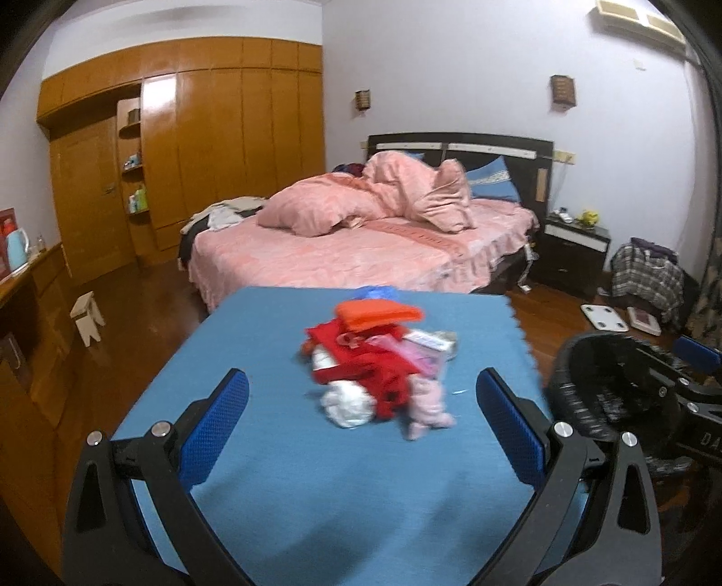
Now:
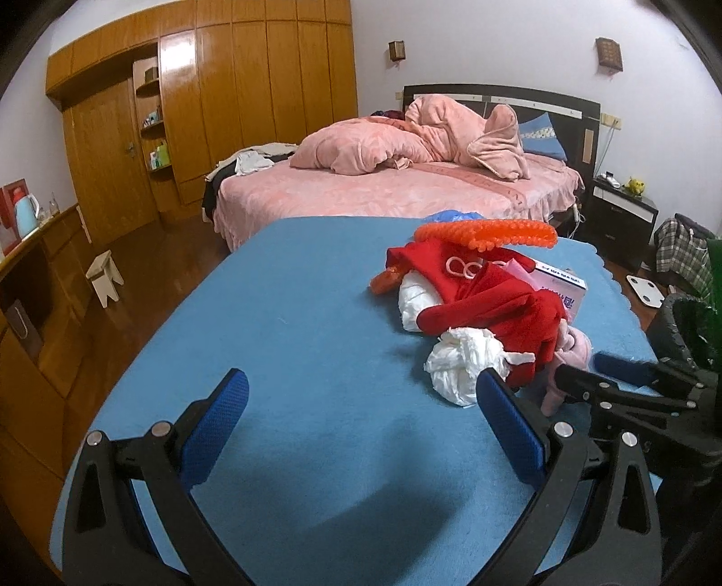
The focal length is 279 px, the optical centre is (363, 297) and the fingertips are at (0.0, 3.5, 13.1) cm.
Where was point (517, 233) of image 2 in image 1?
[393, 316]
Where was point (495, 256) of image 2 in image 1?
[374, 332]
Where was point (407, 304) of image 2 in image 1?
[316, 364]
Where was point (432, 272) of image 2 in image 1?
[331, 344]
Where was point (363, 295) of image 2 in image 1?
[296, 356]
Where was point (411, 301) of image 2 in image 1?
[318, 362]
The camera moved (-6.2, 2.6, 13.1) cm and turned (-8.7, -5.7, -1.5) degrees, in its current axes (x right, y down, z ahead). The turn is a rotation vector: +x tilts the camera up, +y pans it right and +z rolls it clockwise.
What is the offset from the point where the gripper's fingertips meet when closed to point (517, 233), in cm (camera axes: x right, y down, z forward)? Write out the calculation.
Same point in image 1: (393, 316)
Lens distortion: too large to triangulate
Depth ≈ 18.9 cm
Right of the camera ≈ 12.0 cm
Down from the camera ≈ -5.0 cm
From the fingertips = (right, down, depth) − fingertips = (12.0, -5.0, 18.9) − (0.0, 3.5, 13.1) = (12.0, -8.5, 5.8) cm
Between the fingers? no
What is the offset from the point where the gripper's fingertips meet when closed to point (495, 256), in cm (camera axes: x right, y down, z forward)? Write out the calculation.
Same point in image 1: (374, 332)
Lens distortion: too large to triangulate
Depth ≈ 20.6 cm
Right of the camera ≈ 10.7 cm
Down from the camera ≈ -3.3 cm
From the fingertips = (right, down, depth) − fingertips = (10.7, -3.3, 20.6) − (0.0, 3.5, 13.1) = (10.7, -6.8, 7.5) cm
Between the fingers? no
